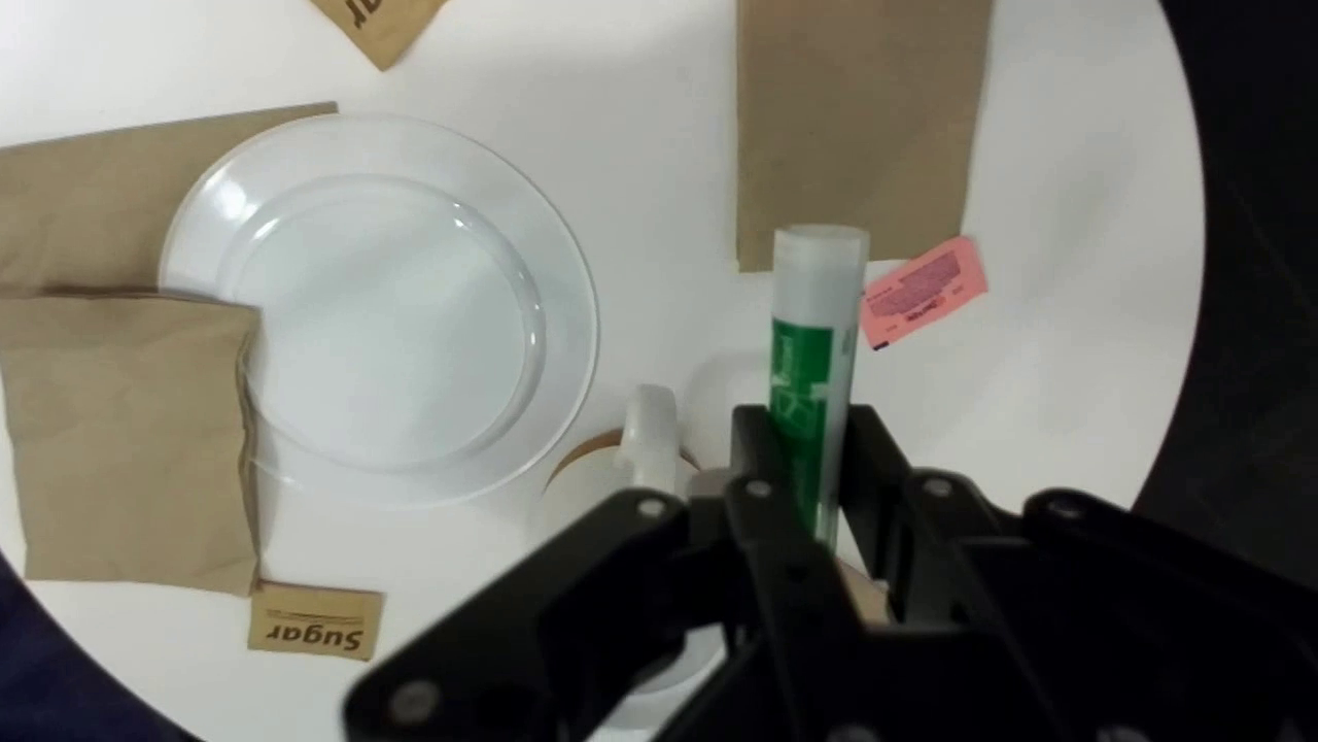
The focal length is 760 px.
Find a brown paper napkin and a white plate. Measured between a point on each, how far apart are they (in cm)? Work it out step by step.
Brown paper napkin: at (858, 68), depth ≈ 32.1 cm
White plate: at (363, 225), depth ≈ 32.6 cm
Difference across the image ≈ 22.1 cm
Depth difference = 32.6 - 32.1 = 0.5 cm
Distance = √(difference across the image² + depth difference²) = √(22.1² + 0.5²) = 22.1 cm
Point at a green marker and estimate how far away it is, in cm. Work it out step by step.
Pixel: (821, 250)
Opposite edges: (770, 381), (849, 388)
Apparent span = √((849 - 770)² + (388 - 381)²) = 79 px
Real span ≈ 1.6 cm
Depth = focal length · real span / apparent span = 760 · 1.6 / 79 = 15.4 cm
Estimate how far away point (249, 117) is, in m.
0.308
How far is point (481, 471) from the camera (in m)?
0.378
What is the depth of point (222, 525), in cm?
37.5
